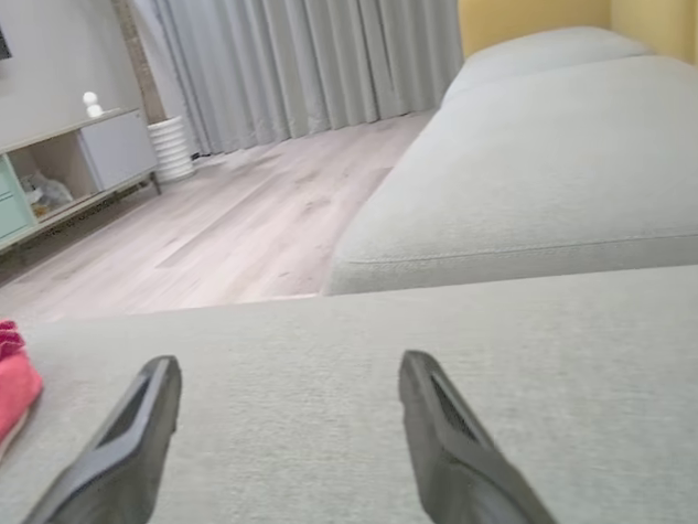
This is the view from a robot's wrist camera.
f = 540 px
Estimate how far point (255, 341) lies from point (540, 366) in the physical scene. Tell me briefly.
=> Somewhere around 0.196 m.
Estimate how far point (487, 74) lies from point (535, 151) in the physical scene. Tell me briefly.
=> Somewhere around 1.120 m.
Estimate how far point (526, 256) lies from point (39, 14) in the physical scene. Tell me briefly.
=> Somewhere around 3.142 m.
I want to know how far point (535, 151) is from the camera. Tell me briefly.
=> Maybe 0.758 m.
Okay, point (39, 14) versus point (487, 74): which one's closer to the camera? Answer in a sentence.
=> The nearer one is point (487, 74).
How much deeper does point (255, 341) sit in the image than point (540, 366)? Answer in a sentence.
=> It's 0.101 m deeper.
